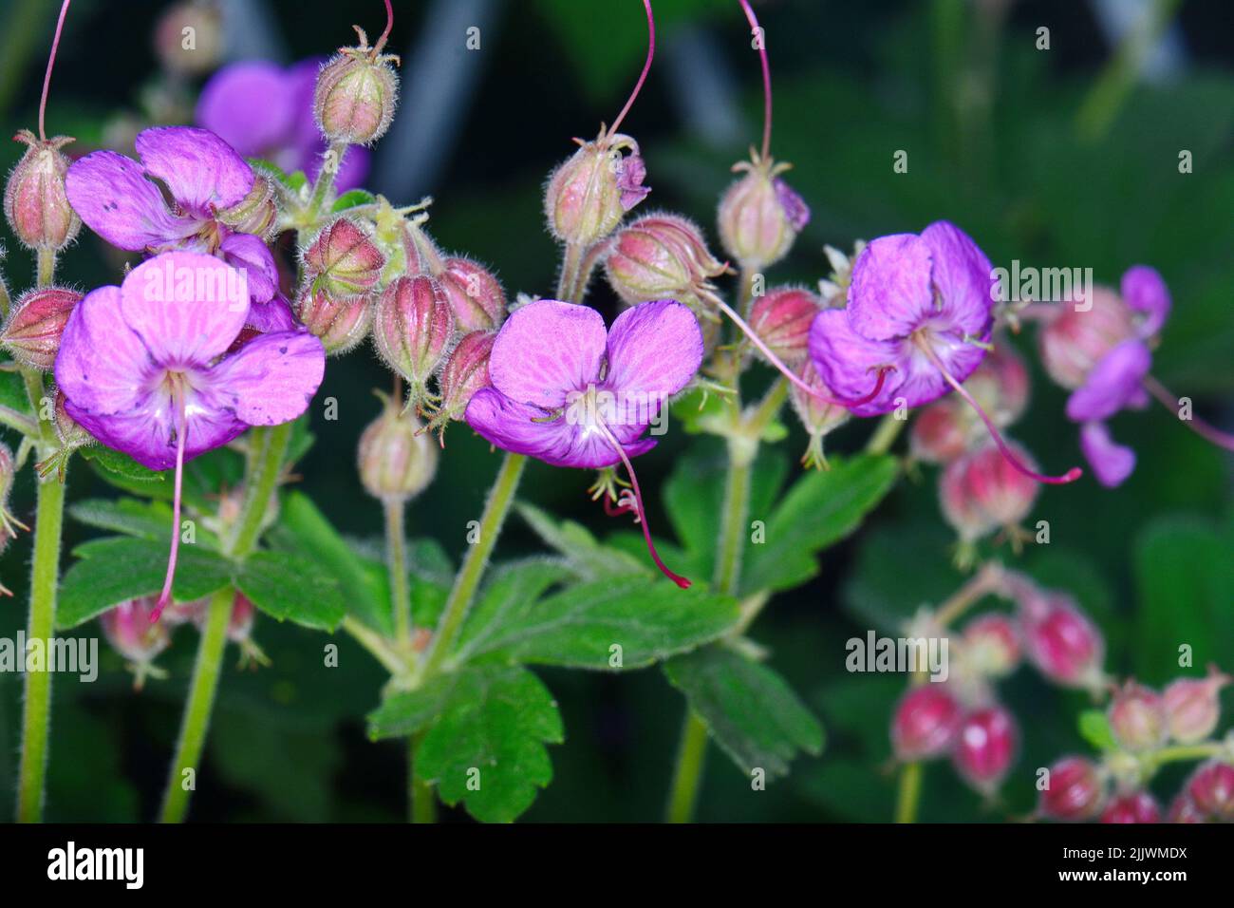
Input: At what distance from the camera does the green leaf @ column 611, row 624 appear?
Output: 0.242 metres
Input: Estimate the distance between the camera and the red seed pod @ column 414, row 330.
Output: 0.216 metres
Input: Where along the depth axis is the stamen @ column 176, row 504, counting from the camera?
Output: 0.209 metres
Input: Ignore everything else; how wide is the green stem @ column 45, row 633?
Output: 0.003 metres
